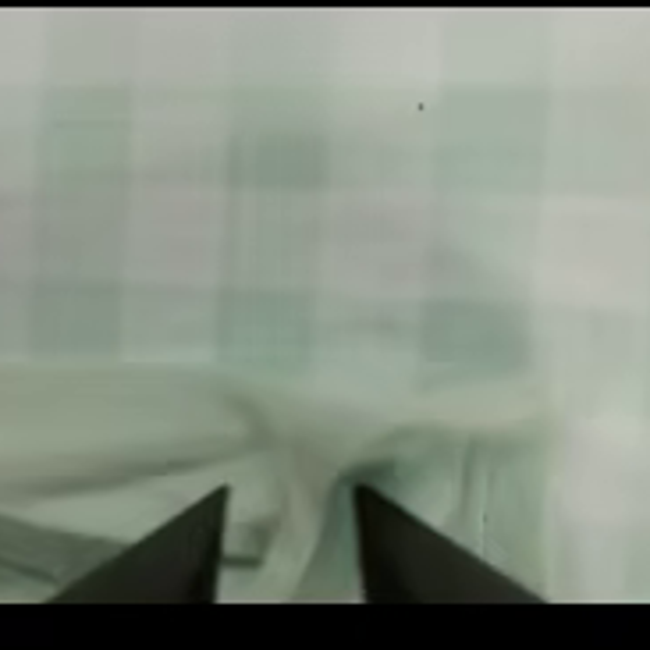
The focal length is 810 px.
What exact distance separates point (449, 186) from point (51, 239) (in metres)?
0.15

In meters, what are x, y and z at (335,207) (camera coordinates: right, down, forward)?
(0.004, -0.043, 0.302)

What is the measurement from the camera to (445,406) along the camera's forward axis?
0.31m

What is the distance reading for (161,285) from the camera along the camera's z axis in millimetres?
314

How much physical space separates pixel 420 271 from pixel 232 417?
9.2 centimetres

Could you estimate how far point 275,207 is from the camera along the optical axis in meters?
0.30

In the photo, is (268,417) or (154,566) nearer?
(154,566)

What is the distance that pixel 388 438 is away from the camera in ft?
1.01

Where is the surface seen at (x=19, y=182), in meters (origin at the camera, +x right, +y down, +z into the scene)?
(-0.121, -0.056, 0.319)

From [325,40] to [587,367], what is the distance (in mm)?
150

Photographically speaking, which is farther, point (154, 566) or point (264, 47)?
point (264, 47)

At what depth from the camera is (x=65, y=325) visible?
32.1 centimetres

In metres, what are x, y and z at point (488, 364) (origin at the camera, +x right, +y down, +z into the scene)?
(0.059, 0.014, 0.297)

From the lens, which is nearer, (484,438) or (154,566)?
(154,566)

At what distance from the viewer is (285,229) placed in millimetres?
305

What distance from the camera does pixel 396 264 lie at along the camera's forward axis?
30.0 cm

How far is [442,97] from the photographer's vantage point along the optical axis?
294 millimetres

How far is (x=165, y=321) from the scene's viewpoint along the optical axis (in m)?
0.32

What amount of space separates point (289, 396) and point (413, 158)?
0.10m

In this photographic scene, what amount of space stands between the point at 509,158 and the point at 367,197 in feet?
0.17

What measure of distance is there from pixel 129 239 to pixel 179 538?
0.18 m
